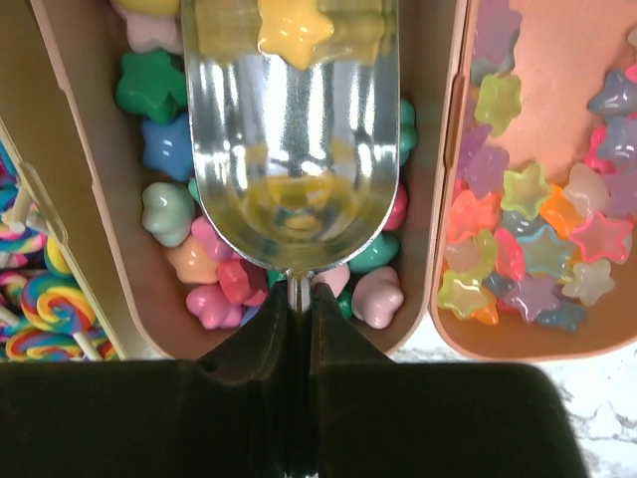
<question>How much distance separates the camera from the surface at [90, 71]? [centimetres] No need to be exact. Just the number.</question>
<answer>11</answer>
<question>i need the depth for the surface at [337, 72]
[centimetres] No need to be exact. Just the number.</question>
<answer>11</answer>
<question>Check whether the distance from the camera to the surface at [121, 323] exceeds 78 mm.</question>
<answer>Yes.</answer>
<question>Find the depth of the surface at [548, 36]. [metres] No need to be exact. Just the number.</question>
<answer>0.13</answer>
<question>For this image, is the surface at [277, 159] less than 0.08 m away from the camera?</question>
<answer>No.</answer>
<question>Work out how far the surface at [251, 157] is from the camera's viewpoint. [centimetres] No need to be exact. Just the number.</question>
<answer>12</answer>
